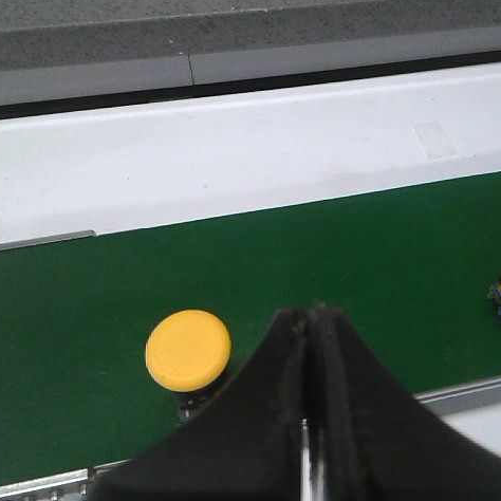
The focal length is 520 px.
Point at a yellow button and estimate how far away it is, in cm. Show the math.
Location: (187, 350)
Edges: (146, 350), (229, 350)
Span in the image = 229 - 146 = 83 px
True span ≈ 4.0 cm
Distance from the camera = focal length × true span / span in the image = 520 × 4.0 / 83 = 25.1 cm
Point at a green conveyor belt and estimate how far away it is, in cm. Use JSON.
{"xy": [63, 315], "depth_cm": 32.3}
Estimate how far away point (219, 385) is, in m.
0.261
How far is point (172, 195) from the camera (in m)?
0.459
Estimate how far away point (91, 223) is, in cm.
43.9
